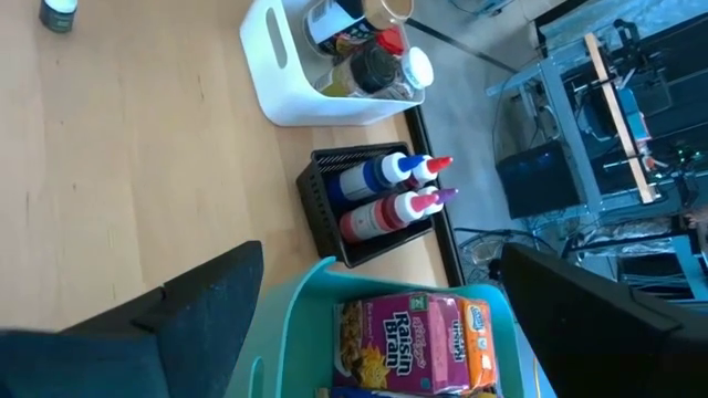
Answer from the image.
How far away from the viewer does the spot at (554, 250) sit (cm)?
299.4 cm

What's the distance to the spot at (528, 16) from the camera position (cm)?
453.2 cm

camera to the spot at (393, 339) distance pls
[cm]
29.1 cm

